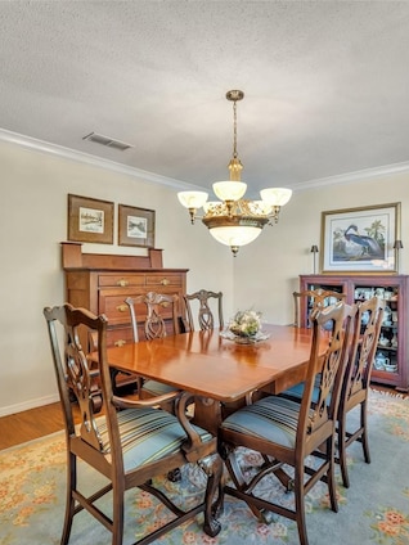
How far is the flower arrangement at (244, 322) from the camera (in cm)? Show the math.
Edge pixels: (229, 324), (261, 323)
Physical span ≈ 21.9 cm
Span in the image = √((261 - 229)² + (324 - 323)²) = 32 px
Focal length ≈ 370 px
Depth = focal length × physical span / span in the image = 370 × 21.9 / 32 = 253.2 cm
